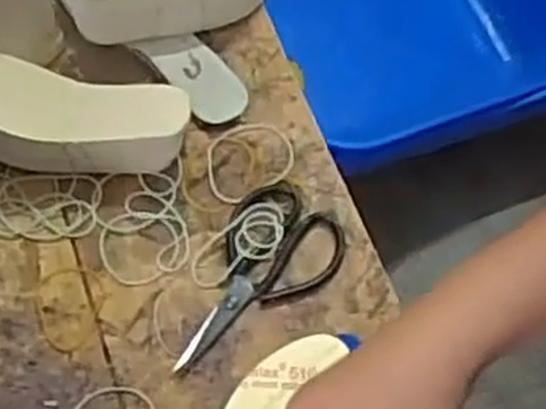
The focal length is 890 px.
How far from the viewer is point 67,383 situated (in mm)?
684

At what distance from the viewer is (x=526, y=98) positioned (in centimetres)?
139.9

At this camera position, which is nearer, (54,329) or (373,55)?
(54,329)

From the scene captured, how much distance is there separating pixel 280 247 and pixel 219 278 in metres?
0.056

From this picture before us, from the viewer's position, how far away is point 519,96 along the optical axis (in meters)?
1.390

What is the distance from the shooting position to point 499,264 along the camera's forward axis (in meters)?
0.397

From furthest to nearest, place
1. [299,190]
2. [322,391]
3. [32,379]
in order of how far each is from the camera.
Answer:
[299,190], [32,379], [322,391]

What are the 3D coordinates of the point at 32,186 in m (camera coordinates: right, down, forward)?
(-0.205, -0.015, 0.759)

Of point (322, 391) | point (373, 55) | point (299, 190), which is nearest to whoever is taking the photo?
point (322, 391)

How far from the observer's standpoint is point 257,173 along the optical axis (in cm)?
76.3

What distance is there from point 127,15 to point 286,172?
191 millimetres

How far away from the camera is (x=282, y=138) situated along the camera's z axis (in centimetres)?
77.7

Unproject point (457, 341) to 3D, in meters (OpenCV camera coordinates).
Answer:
(0.081, 0.060, 0.389)

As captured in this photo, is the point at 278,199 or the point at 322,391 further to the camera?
the point at 278,199

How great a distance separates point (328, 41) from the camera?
1.626m

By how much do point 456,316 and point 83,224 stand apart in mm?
428

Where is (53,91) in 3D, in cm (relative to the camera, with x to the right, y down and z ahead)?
(-17.7, -9.0, 72.2)

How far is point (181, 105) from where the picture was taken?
2.395ft

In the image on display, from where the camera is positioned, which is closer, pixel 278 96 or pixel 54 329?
pixel 54 329

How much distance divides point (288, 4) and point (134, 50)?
82.7 cm

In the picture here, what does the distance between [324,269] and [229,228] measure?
0.279ft

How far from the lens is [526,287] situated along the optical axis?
39.2 centimetres

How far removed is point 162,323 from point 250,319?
2.78 inches
